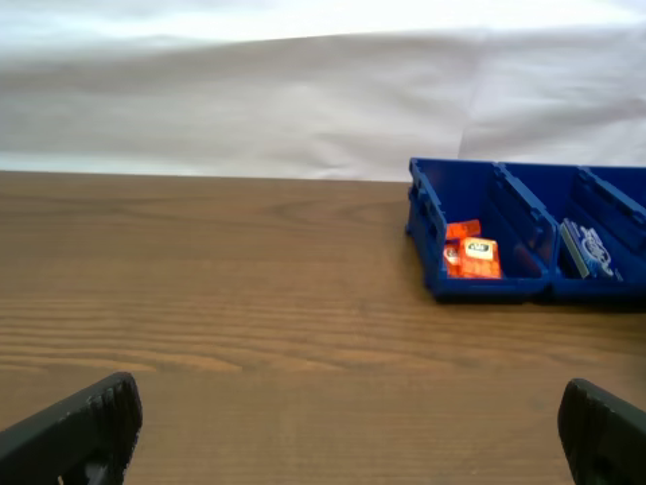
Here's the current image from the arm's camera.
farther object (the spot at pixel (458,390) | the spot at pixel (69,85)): The spot at pixel (69,85)
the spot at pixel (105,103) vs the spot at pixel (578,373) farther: The spot at pixel (105,103)
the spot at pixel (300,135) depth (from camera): 58.7 cm
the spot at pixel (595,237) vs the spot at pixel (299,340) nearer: The spot at pixel (299,340)
